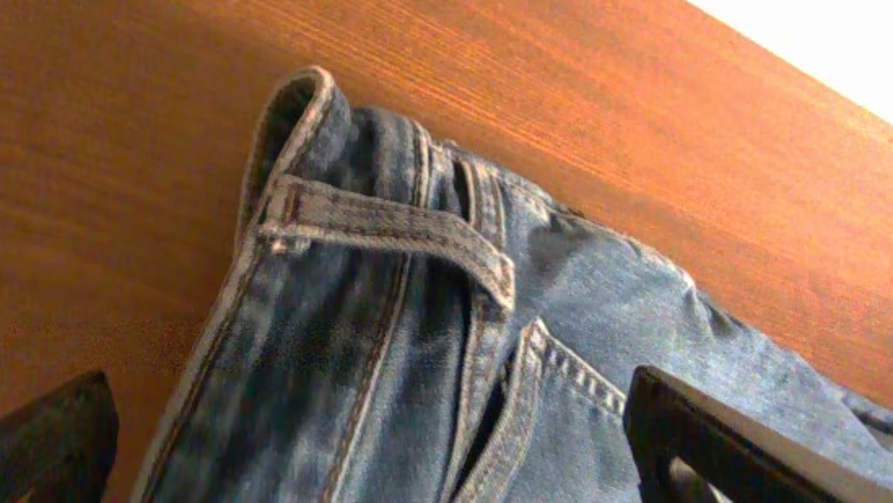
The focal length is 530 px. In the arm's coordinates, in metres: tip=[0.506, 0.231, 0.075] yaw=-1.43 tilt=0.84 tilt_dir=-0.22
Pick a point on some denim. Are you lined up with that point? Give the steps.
Denim: at (443, 316)
Spot straight below the gripper: (291, 392)
Gap right in the picture ≈ 0.046 m
Gap up in the picture ≈ 0.023 m
Picture right, in the arm's axes = (cos(yaw), sin(yaw)) = (cos(-1.43), sin(-1.43)) = (0.140, -0.990)
Picture up, in the arm's axes = (-sin(yaw), cos(yaw)) = (0.990, 0.140)
Move = gap right × picture right + gap up × picture up = 0.046 × (0.140, -0.990) + 0.023 × (0.990, 0.140) = (0.029, -0.042) m
Goal = tip + move = (0.506, 0.231) + (0.029, -0.042) = (0.535, 0.189) m
Distance to move = √(0.029² + (-0.042)²) = 0.051 m
Lined up (within 0.02 m)? 0.051 ≥ 0.02, so no
